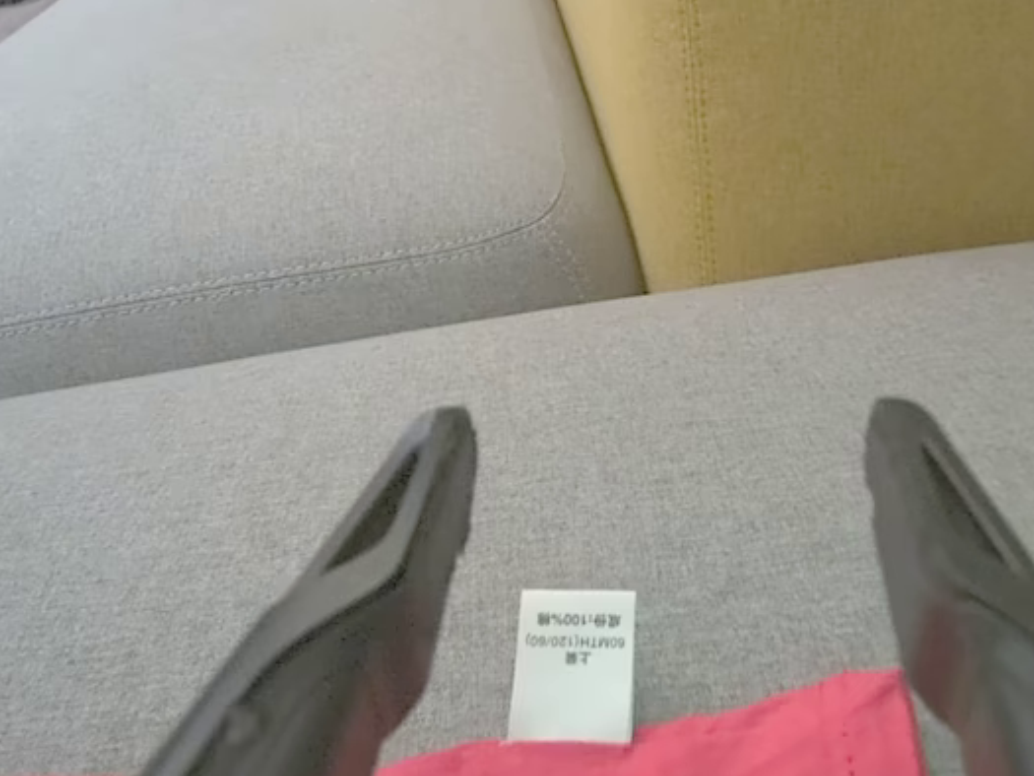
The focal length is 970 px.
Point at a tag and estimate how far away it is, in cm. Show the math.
Pixel: (574, 662)
Endpoints: (515, 663), (635, 667)
Size in pixels = √((635 − 515)² + (667 − 663)²) = 120 px
Actual size ≈ 2.8 cm
Distance = focal length × actual size ÷ size in pixels = 970 × 2.8 ÷ 120 = 22.6 cm
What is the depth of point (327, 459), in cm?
30.2
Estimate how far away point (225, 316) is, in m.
0.504
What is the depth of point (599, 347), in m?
0.354
